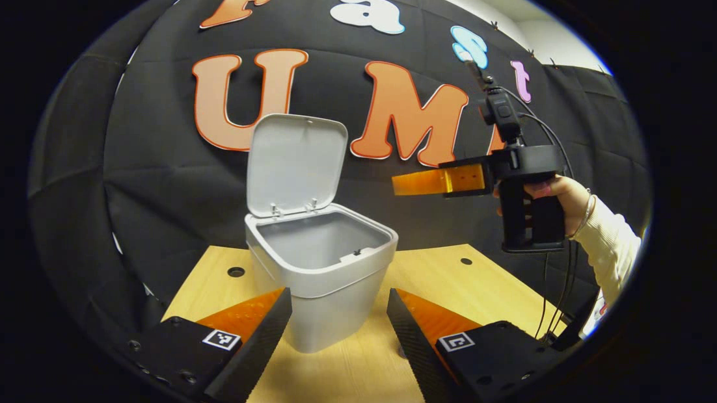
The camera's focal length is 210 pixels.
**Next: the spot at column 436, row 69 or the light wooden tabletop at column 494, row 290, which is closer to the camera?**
spot at column 436, row 69

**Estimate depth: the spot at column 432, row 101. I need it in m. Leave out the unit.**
0.528

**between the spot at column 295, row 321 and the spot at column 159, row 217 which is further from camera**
spot at column 159, row 217

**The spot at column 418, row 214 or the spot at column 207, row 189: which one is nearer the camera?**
spot at column 207, row 189

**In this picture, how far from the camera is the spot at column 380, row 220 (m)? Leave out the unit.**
0.707

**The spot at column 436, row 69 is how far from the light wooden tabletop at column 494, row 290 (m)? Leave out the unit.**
0.871

